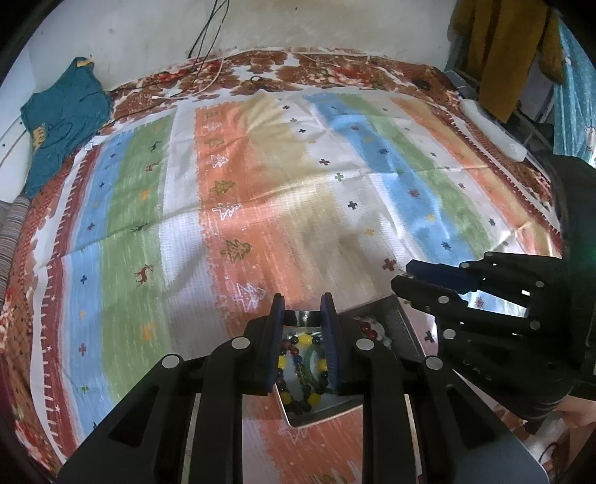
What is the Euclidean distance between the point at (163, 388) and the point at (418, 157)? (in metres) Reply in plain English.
Best guess: 0.589 m.
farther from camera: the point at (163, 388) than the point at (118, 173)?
nope
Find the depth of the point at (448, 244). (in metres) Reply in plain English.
It's 0.343 m away.
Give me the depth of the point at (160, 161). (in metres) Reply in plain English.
About 0.377 m from the camera.
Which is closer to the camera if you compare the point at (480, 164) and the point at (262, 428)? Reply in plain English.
The point at (262, 428), it seems.
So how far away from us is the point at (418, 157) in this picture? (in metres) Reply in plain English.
0.471 m from the camera.
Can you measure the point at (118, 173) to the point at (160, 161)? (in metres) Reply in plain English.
I get 0.112 m.
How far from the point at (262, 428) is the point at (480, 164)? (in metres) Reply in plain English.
Just about 0.845 m.
